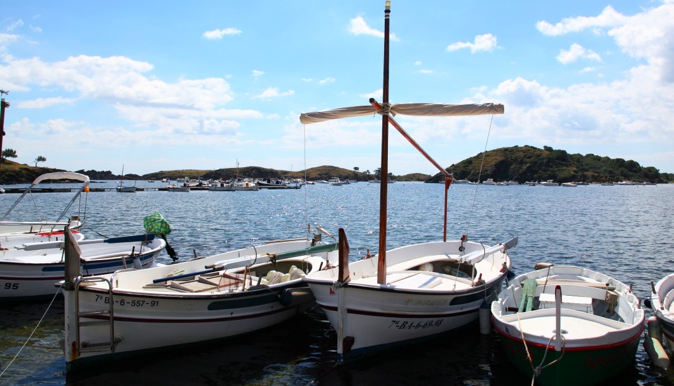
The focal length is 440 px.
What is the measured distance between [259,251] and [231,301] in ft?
16.9

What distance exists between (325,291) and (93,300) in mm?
5130

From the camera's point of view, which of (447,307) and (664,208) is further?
(664,208)

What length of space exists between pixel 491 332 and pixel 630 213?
171 feet

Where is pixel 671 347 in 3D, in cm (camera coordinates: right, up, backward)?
(778, -359, -1030)

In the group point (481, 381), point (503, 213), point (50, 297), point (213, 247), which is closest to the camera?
point (481, 381)

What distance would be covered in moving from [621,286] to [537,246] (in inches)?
714

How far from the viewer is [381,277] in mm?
10734

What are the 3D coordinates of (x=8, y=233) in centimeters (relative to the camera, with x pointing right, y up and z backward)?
(-1560, -190, -2103)

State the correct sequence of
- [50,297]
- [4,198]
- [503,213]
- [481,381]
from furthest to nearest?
[4,198], [503,213], [50,297], [481,381]

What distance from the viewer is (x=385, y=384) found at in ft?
31.1

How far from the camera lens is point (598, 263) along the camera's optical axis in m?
23.3

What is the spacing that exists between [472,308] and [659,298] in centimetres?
455

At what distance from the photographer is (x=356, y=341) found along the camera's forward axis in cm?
1029

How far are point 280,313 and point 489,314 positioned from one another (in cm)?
595

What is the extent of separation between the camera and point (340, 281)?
32.2ft

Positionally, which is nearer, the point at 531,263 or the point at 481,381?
the point at 481,381

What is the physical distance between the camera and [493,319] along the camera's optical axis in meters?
10.2

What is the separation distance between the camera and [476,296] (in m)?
12.3

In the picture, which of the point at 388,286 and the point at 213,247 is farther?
the point at 213,247

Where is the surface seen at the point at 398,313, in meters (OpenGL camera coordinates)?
(1.45, -2.85, -10.49)

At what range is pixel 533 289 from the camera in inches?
461

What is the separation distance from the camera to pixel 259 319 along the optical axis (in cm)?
1217
